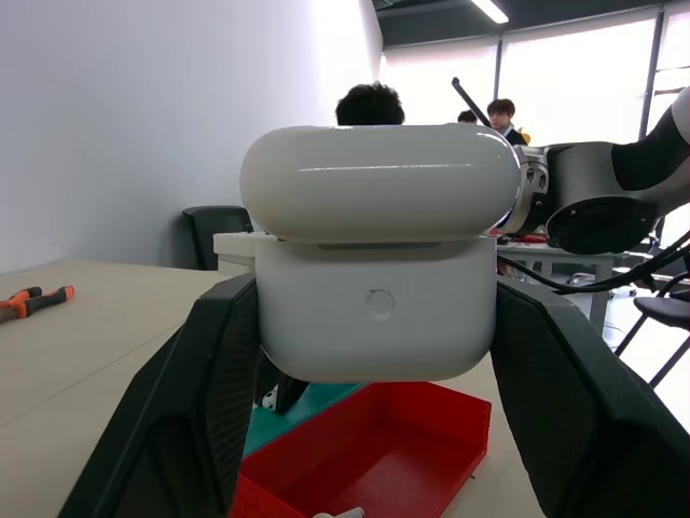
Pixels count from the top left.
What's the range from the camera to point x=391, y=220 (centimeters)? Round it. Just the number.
8

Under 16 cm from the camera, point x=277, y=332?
yep

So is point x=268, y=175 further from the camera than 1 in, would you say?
yep

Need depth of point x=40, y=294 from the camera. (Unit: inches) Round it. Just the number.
23

